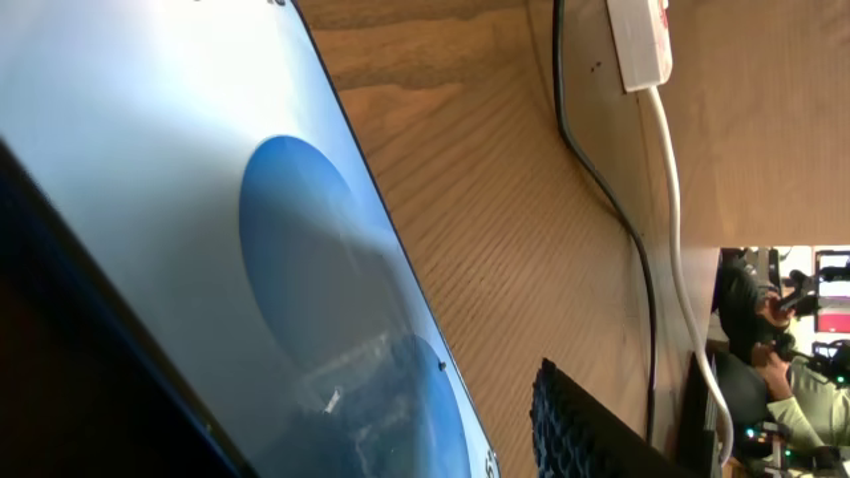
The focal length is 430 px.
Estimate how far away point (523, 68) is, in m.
0.19
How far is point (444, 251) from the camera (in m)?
0.14
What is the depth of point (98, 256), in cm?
6.4
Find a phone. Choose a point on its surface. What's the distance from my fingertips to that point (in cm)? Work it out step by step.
Where the fingertips would meet: at (423, 391), depth ~ 9.5 cm
Phone: at (187, 177), depth ~ 7.4 cm
Ahead = object depth - fingertip depth = 7.4 - 9.5 = -2.1 cm
Right of the fingertips ~ -4.0 cm
Down from the fingertips ~ -4.4 cm
Straight-line distance = sqrt(ahead**2 + right**2 + down**2) = sqrt((-2.1)**2 + (-4.0)**2 + (-4.4)**2) = 6.3 cm
